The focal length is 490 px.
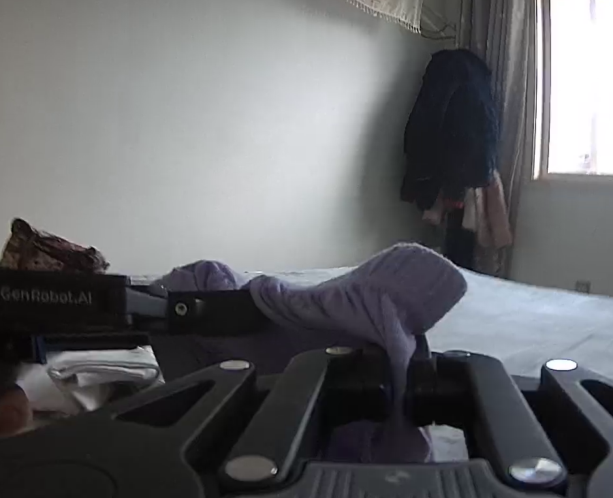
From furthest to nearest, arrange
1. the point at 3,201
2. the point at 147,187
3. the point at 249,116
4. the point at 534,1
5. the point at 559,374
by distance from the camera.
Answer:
the point at 534,1, the point at 249,116, the point at 147,187, the point at 3,201, the point at 559,374

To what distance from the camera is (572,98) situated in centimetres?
253.3

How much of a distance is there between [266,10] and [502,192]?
65.65 inches

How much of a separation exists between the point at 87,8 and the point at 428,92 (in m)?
1.997

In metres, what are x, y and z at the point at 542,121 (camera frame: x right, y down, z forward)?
(1.432, -0.781, 2.649)

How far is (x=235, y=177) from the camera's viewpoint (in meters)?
2.187

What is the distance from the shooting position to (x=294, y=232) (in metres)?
2.452

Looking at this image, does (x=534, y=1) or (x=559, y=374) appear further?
(x=534, y=1)

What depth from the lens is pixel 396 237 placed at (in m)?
2.946

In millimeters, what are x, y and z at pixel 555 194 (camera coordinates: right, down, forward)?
(1435, -304, 2539)

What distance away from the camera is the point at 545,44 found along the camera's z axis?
2.604 m

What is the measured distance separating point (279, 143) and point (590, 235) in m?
1.759

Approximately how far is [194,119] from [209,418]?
6.778 feet

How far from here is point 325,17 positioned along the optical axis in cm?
236.7

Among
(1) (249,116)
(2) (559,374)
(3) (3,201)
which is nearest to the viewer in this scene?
(2) (559,374)

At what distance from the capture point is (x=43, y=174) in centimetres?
162.4

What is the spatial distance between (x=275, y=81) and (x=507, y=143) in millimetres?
1437

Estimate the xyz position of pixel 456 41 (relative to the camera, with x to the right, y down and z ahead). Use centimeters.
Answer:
(95.5, -136.5, 287.2)

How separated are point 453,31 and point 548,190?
1.242 meters

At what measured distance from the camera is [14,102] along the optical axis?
1.491 metres

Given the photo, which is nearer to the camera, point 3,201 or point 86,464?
point 86,464

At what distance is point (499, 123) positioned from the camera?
2657mm
